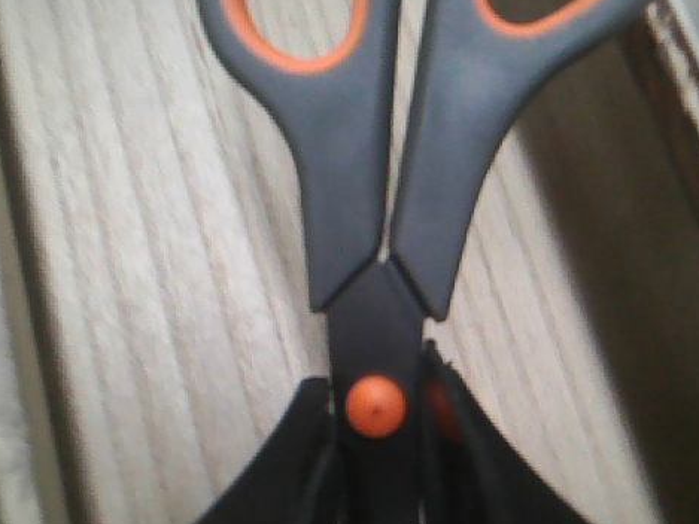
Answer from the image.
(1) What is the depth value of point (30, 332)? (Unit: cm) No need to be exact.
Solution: 18
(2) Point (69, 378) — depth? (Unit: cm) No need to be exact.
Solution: 18
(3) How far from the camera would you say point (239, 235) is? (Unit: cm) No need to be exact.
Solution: 20
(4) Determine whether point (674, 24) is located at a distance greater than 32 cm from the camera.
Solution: no
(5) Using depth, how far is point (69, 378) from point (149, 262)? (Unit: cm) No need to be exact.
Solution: 3
